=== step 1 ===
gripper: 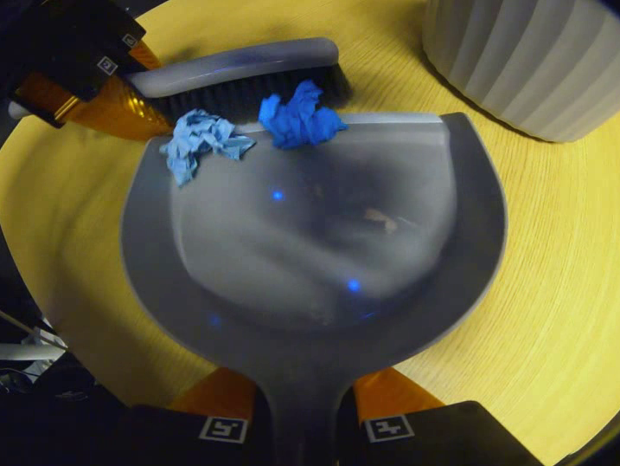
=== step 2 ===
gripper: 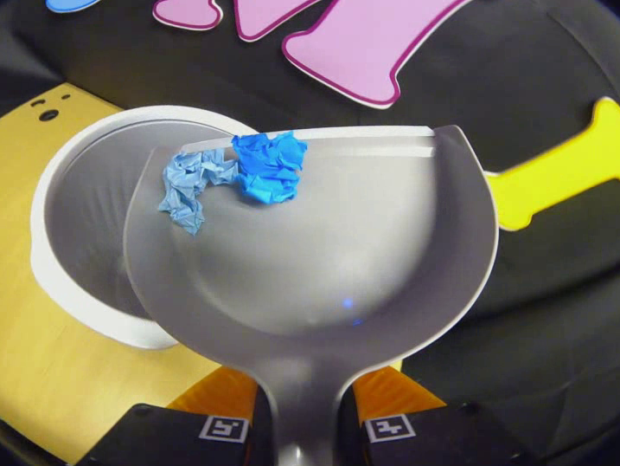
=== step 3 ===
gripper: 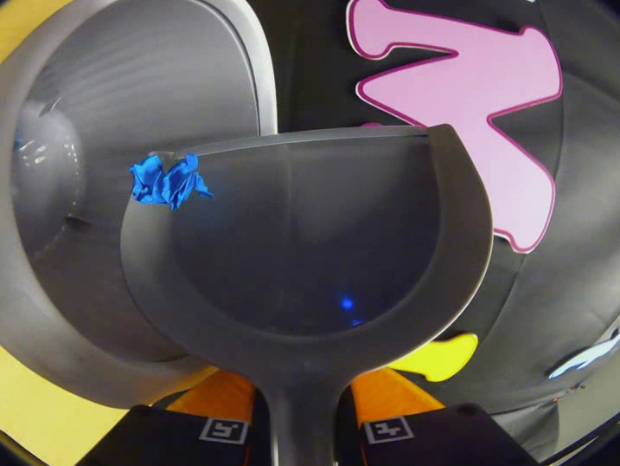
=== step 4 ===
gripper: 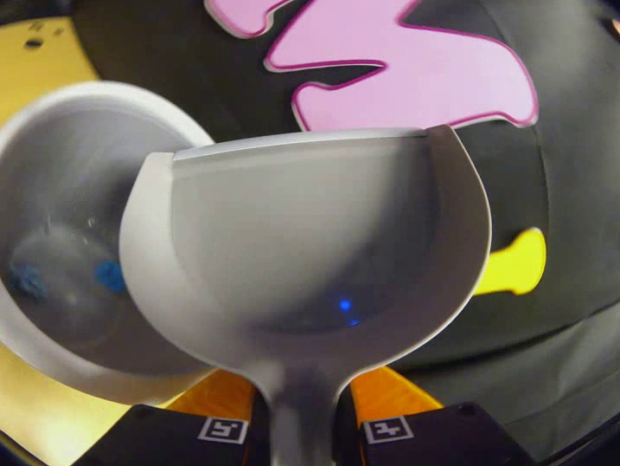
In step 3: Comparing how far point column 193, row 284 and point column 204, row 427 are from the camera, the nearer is point column 204, row 427.
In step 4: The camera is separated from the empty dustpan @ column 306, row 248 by 15.0cm.
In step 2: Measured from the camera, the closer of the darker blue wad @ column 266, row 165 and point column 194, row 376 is the darker blue wad @ column 266, row 165.
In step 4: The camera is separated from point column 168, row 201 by 15.3cm.
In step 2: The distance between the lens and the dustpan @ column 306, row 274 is 14.8cm.
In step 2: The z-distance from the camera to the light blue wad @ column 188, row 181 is 15.3cm.
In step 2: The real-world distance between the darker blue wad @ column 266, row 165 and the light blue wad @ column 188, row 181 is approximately 4.9cm.
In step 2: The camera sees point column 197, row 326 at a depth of 12.0cm.
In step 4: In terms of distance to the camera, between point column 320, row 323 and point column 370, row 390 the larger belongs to point column 320, row 323.
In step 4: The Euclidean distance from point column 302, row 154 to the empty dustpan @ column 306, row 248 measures 6.1cm.
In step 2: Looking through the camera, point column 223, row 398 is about 8.0cm away.
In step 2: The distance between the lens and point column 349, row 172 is 15.9cm.
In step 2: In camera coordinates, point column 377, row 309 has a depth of 13.6cm.
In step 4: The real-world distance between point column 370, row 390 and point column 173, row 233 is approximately 14.1cm.
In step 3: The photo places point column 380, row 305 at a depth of 14.0cm.
